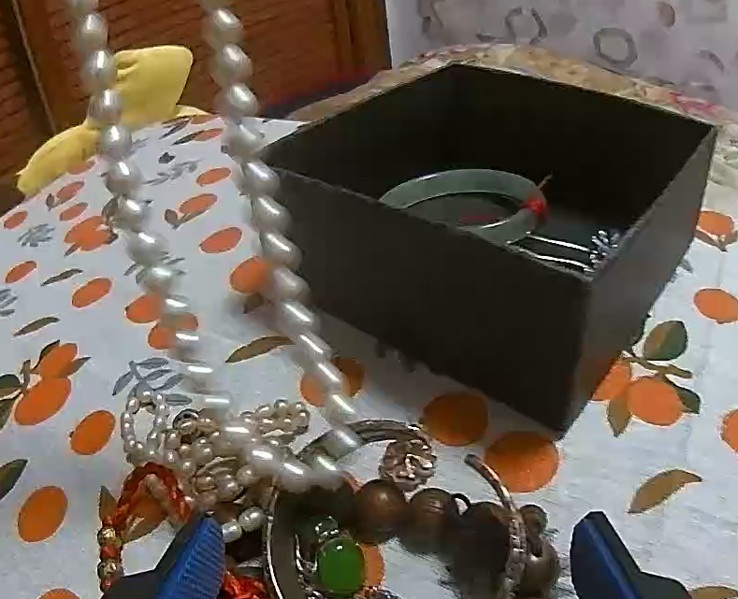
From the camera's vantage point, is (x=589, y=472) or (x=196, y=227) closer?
(x=589, y=472)

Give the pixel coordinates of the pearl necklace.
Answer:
[214,24]

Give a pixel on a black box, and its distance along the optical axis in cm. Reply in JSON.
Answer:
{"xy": [476, 267], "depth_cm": 14.4}

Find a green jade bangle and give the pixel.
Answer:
(476, 183)

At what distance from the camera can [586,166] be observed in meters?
0.233

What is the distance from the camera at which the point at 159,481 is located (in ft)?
0.519

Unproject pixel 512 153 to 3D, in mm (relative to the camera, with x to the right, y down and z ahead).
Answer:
(65, -69, 257)

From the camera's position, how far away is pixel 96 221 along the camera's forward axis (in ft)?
1.023

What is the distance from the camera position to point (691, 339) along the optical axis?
18.0 cm

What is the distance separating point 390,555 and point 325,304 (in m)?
0.099

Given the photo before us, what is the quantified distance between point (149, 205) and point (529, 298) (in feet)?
0.816

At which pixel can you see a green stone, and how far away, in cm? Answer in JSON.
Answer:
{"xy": [345, 563], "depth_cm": 12.7}

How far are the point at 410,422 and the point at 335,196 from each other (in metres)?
0.071

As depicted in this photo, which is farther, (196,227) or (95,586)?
(196,227)

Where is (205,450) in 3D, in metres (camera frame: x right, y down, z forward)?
(-0.047, 0.042, 0.157)

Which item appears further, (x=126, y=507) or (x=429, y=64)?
(x=429, y=64)

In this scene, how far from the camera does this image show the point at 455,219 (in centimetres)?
25.0

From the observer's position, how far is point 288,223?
194mm

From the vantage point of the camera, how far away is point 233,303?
0.745 feet

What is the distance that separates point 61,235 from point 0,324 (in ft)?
0.258

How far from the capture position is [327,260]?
19.1 cm
